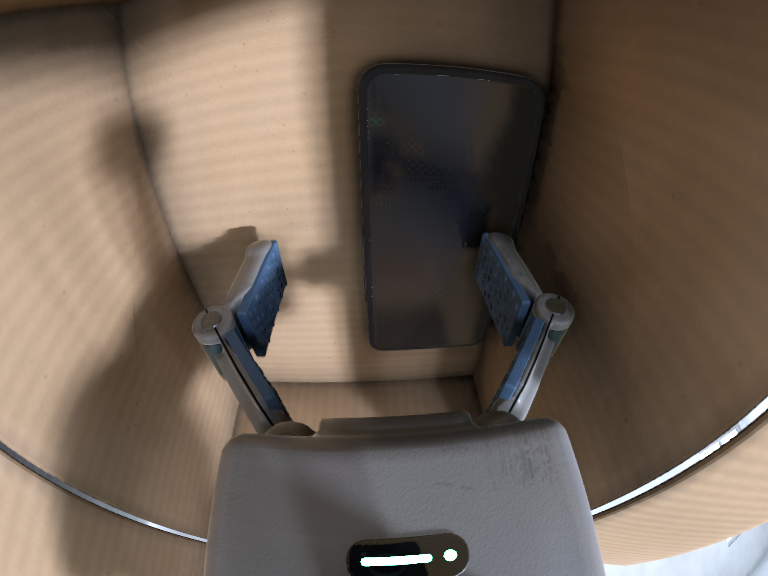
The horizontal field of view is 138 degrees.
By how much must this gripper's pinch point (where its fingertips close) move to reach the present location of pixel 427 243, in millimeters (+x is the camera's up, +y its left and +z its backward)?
(10, -22, -12)

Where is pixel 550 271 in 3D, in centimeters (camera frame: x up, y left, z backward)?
(0.7, -7.4, -12.9)

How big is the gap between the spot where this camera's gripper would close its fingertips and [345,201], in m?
0.035

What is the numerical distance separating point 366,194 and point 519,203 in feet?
0.230

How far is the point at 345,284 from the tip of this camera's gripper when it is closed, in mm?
48

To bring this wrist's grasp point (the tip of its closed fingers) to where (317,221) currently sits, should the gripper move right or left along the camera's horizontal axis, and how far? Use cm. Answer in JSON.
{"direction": "left", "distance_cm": 3.1}

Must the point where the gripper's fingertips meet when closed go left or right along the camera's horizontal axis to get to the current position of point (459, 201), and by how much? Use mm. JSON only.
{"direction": "right", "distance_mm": 34}

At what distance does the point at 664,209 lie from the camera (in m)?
0.061

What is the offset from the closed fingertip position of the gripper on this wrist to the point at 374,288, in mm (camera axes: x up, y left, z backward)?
(-11, 4, -29)

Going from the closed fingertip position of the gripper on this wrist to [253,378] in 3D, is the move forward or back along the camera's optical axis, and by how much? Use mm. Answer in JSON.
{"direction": "back", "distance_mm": 58}

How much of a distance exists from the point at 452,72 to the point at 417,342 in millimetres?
151

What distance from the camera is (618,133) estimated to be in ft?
0.244

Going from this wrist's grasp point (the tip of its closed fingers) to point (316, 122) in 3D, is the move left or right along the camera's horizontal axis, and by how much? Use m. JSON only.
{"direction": "left", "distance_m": 0.027}

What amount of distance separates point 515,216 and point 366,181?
0.233 ft

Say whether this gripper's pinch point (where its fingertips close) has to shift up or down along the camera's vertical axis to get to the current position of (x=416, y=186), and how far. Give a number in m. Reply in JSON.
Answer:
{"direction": "up", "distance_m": 0.031}

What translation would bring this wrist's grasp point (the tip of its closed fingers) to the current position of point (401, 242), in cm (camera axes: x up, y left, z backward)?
(1.0, -0.9, -1.1)

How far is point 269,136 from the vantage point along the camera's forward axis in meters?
0.121

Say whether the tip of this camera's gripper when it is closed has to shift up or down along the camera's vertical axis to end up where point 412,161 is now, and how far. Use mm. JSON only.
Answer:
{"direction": "up", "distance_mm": 40}

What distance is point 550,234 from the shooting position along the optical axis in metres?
0.128

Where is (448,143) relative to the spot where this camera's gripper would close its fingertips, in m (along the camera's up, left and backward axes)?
(0.046, -0.027, 0.020)
